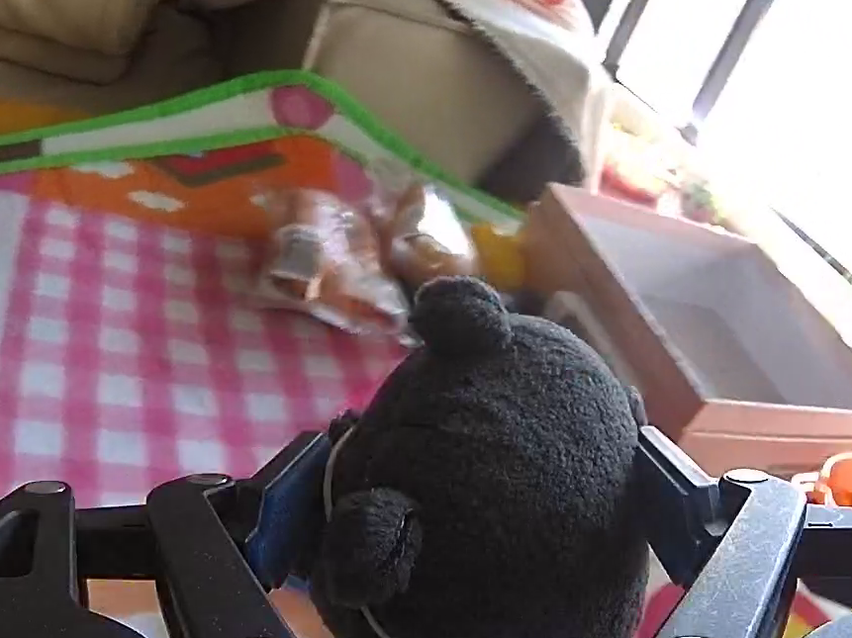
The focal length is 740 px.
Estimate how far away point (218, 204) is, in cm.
40.2
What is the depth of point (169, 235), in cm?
35.9
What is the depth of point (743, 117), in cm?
278.2
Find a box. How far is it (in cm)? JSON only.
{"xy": [720, 326], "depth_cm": 53.9}
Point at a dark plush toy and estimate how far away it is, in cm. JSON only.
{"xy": [479, 487], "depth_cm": 10.9}
